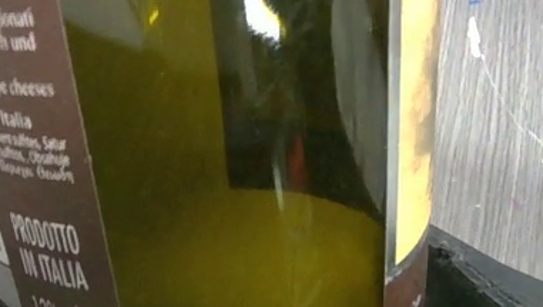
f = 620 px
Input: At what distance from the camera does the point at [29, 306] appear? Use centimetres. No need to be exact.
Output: 8 centimeters
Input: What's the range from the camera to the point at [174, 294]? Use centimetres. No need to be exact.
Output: 7 centimeters
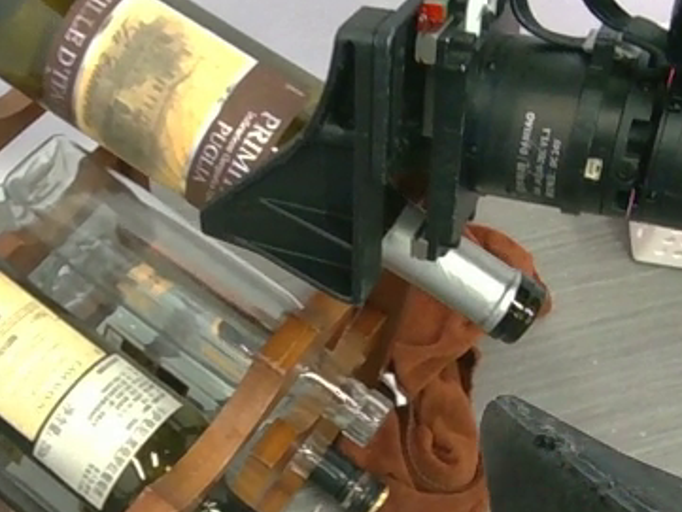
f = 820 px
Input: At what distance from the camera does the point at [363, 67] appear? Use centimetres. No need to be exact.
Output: 24 centimeters
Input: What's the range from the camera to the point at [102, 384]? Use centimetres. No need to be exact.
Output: 39 centimeters
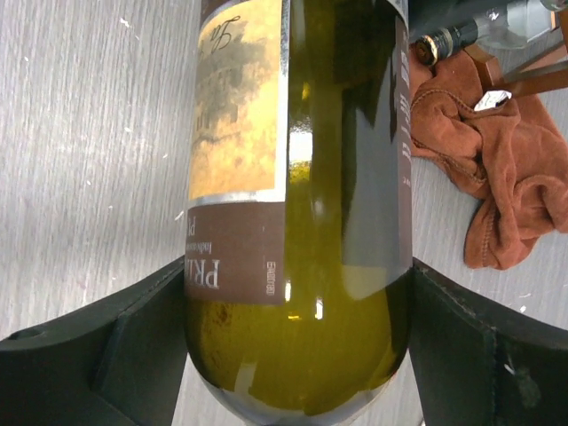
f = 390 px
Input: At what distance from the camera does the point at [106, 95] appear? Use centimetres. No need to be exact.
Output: 30 centimeters
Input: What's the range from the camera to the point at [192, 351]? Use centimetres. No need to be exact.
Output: 11 centimeters
